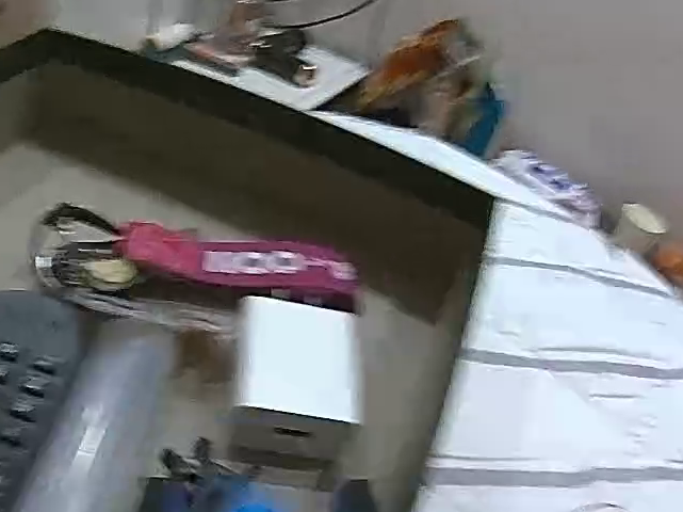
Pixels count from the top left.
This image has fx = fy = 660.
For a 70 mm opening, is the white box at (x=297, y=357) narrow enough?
yes
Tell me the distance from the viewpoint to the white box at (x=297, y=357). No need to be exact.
approx. 21 cm
